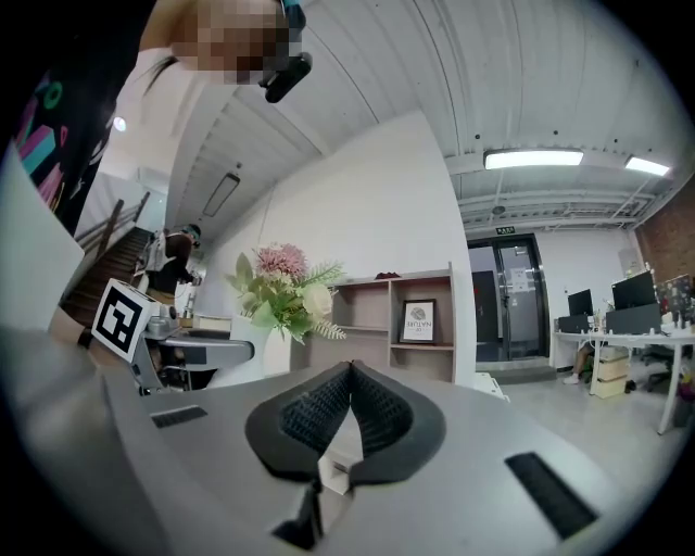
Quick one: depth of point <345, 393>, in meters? Approximately 0.095 meters.
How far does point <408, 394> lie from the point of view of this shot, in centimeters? 6.5 centimeters.
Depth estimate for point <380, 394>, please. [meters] 0.075 meters from the camera.
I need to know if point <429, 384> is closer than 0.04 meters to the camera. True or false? False.
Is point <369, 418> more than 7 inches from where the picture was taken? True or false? False.
